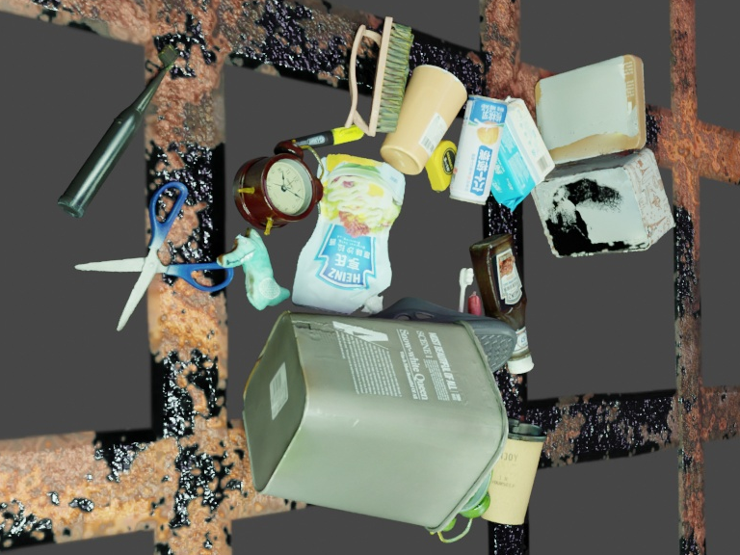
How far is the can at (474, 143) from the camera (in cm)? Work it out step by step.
Edges: (488, 97), (467, 202)
Real size parallel to the image plane ≈ 14.0 cm
Apparent size = √((488 − 467)² + (202 − 97)²) = 107 px
Focal length ≈ 880 px
Depth = focal length × real size ÷ apparent size = 880 × 14.0 ÷ 107 = 115.1 cm
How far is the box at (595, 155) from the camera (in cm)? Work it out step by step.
Edges: (605, 60), (605, 254)
Real size parallel to the image plane ≈ 28.3 cm
Apparent size = 254 − 60 = 194 px
Depth = focal length × real size ÷ apparent size = 880 × 28.3 ÷ 194 = 128.4 cm
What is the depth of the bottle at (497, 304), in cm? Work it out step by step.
Edges: (488, 237), (519, 374)
Real size parallel to the image plane ≈ 19.8 cm
Apparent size = √((519 − 488)² + (374 − 237)²) = 140 px
Depth = focal length × real size ÷ apparent size = 880 × 19.8 ÷ 140 = 124.5 cm
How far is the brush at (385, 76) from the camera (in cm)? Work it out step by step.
Edges: (387, 16), (369, 136)
Real size parallel to the image plane ≈ 14.8 cm
Apparent size = √((387 − 369)² + (136 − 16)²) = 121 px
Depth = focal length × real size ÷ apparent size = 880 × 14.8 ÷ 121 = 107.6 cm
